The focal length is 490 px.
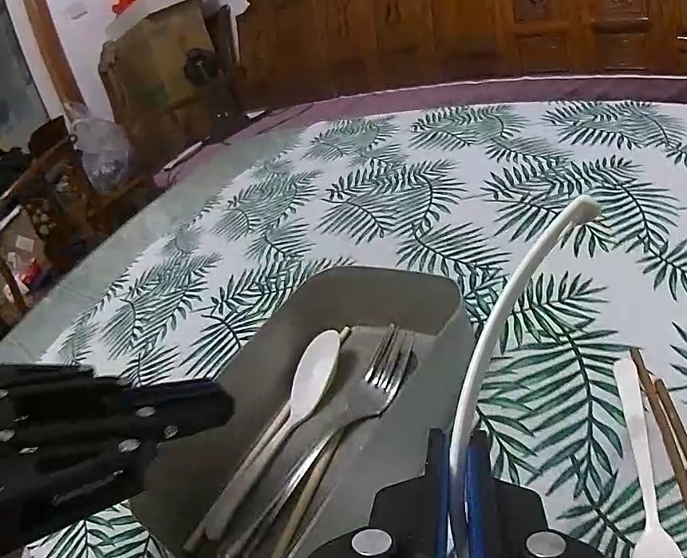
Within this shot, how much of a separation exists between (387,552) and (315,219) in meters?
0.50

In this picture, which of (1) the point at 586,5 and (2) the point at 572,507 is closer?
(2) the point at 572,507

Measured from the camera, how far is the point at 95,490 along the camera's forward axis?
0.14m

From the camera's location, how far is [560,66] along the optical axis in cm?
115.4

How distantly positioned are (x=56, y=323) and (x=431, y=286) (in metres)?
0.63

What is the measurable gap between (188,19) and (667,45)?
1.83 metres

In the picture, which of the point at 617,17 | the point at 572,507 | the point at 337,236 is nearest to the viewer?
the point at 572,507

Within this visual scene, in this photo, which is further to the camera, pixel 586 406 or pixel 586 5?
pixel 586 5

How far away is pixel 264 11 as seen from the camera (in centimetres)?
179.0

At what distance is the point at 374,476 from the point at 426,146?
0.51 meters

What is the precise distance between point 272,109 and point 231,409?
1.89 metres

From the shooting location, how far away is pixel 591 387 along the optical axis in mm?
242

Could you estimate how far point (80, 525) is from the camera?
30.6 centimetres

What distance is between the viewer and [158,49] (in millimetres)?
1795

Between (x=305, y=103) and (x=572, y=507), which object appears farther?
(x=305, y=103)

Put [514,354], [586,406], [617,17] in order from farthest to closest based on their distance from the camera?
1. [617,17]
2. [514,354]
3. [586,406]

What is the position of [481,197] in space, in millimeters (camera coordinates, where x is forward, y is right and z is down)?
(465, 133, -81)

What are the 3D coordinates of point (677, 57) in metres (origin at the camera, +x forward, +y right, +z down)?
(0.928, 0.786, -0.586)

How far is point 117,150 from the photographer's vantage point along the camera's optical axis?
6.022 feet

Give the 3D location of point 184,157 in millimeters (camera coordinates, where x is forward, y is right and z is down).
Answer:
(1703, -593, -442)

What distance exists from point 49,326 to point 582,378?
0.73 metres

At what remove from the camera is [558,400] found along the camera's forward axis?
0.24m

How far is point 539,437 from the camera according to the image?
232 mm
